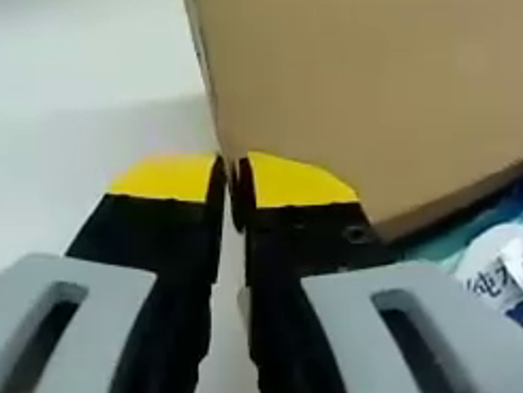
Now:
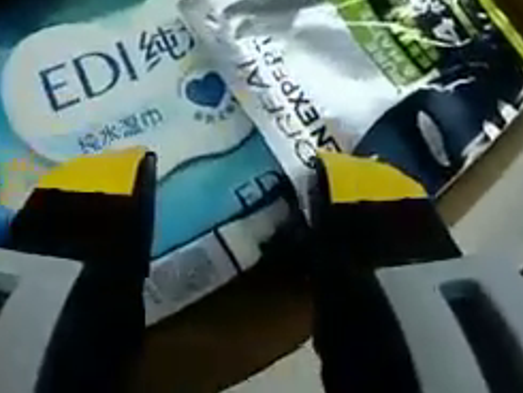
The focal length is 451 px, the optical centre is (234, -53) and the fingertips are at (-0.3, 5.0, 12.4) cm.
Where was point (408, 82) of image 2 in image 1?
out of view
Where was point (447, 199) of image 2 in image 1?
out of view
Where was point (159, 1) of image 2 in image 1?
[478, 249]
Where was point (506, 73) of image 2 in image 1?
out of view
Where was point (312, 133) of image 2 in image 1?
out of view
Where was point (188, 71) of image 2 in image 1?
[504, 304]
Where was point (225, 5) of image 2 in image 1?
out of view
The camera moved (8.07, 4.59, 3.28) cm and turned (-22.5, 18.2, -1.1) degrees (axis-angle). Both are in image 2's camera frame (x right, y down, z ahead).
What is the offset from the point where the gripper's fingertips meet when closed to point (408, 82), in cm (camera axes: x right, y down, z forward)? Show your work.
In image 1: out of view, so can't triangulate
Depth by eye ≈ 17.1 cm
Right of the camera ≈ 7.2 cm
Down from the camera ≈ 5.6 cm
Offset = (right, down, depth) - fingertips = (7.2, 5.6, 17.1) - (-0.3, 5.0, 12.4) = (7.5, 0.6, 4.7) cm
Between the fingers? no
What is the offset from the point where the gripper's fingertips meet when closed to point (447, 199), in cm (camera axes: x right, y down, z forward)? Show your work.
In image 1: out of view, so can't triangulate
Depth by eye ≈ 14.1 cm
Right of the camera ≈ 8.3 cm
Down from the camera ≈ 9.8 cm
Offset = (right, down, depth) - fingertips = (8.3, 9.8, 14.1) - (-0.3, 5.0, 12.4) = (8.6, 4.8, 1.7) cm
Between the fingers? no
